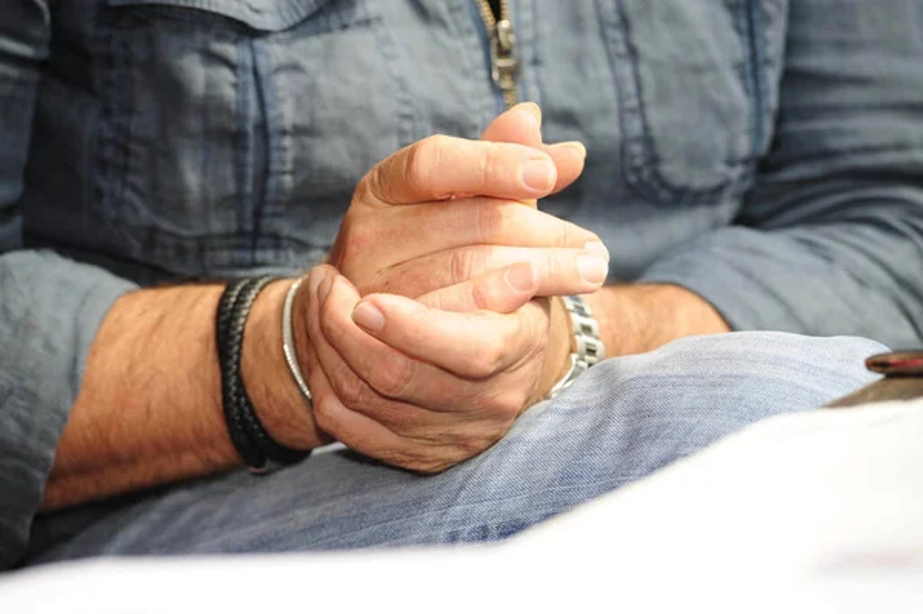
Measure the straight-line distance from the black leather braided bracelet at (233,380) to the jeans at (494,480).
127 millimeters.
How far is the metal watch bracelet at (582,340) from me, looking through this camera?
600 millimeters.
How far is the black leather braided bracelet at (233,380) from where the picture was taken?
589 millimeters.
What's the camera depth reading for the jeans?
517 millimeters.
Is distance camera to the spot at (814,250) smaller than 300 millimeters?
No.
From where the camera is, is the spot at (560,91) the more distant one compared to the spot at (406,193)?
Yes.
